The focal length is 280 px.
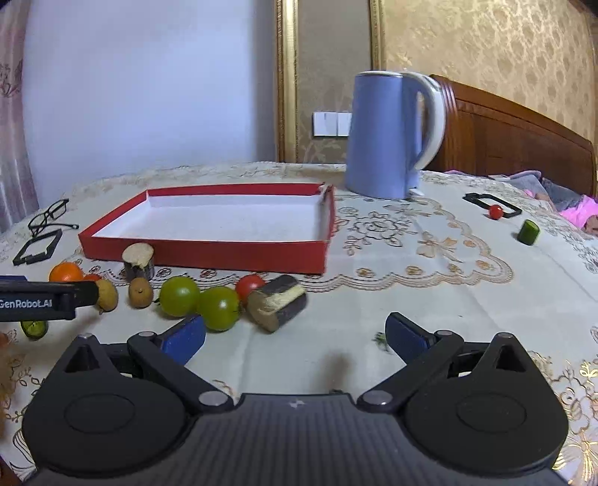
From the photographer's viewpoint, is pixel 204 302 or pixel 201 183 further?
pixel 201 183

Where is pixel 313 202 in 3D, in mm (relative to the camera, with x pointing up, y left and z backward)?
(71, -25, -417)

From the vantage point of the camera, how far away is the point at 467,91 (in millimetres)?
900

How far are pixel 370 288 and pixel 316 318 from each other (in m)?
0.064

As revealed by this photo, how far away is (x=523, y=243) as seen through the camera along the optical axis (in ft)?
1.045

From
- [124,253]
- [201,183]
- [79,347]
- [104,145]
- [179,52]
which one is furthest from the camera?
[104,145]

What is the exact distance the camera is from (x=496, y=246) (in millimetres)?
309

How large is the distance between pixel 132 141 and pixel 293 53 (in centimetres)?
69.4

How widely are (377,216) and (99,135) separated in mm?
1123

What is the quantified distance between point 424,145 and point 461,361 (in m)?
0.410

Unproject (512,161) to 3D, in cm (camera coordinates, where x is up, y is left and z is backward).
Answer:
(42.3, -103.7, -99.6)

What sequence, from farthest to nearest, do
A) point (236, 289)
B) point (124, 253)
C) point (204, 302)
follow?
point (124, 253) > point (236, 289) > point (204, 302)

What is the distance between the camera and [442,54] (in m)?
0.866

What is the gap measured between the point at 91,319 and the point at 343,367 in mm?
220

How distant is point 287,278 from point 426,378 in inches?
6.00

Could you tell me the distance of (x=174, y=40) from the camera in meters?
0.769

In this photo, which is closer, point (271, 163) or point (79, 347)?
point (79, 347)

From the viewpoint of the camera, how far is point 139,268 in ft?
0.796

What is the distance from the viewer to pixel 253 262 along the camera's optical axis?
0.265 meters

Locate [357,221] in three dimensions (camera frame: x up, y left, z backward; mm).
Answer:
(39, -84, -377)

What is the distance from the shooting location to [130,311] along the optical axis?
215 millimetres

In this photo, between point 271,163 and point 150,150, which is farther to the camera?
point 150,150

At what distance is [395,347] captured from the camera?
11.6 centimetres
